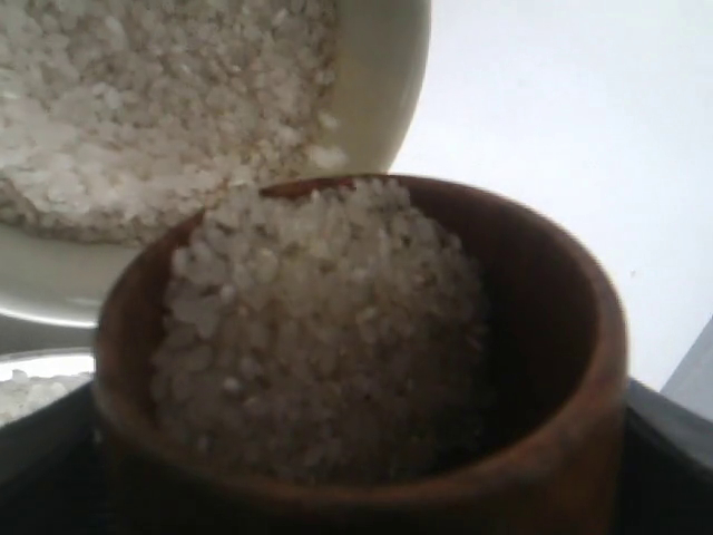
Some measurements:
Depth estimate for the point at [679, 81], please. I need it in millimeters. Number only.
278
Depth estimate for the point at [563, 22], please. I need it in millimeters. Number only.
226
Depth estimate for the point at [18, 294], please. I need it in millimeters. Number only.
119
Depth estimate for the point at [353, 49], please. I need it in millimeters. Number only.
142
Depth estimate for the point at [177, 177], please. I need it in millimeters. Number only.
135
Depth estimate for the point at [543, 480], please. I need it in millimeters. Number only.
61
